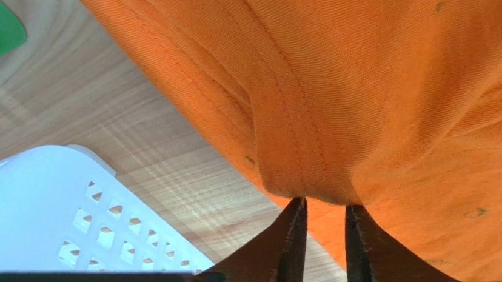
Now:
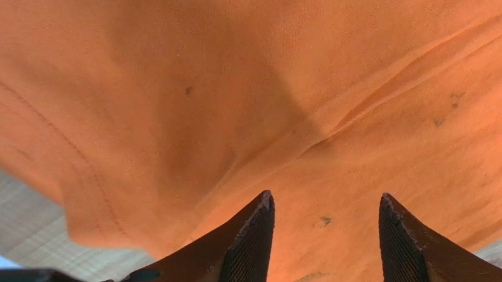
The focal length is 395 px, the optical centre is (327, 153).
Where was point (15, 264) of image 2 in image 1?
[127, 188]
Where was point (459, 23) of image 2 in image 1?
out of view
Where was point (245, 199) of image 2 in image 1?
[409, 174]
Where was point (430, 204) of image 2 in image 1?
out of view
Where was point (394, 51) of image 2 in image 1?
out of view
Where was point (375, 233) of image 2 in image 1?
out of view
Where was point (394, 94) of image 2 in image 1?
out of view
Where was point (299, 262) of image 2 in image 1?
[425, 246]
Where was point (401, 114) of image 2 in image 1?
out of view
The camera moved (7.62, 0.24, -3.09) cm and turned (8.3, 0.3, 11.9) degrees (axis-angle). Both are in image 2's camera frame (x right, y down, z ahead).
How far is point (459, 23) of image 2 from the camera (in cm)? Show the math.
In image 1: out of view, so can't triangulate
Estimated depth ≈ 15.5 cm
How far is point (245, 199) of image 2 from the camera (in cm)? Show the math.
In image 1: (409, 174)
Lens distortion: small
Without the rotation = (409, 174) rotated by (-8.3, -0.3, -11.9) degrees = (417, 214)
Parallax in x = 417 - 245 = 172 px
Pixels from centre = 417 - 327 = 90 px
Depth = (focal length × move right - pixels from centre × move ahead) / parallax = (395 × 7.62 - 90 × (-3.09)) / 172 = (3009.9 - (-278.1)) / 172 = 3288 / 172 = 19.1 cm
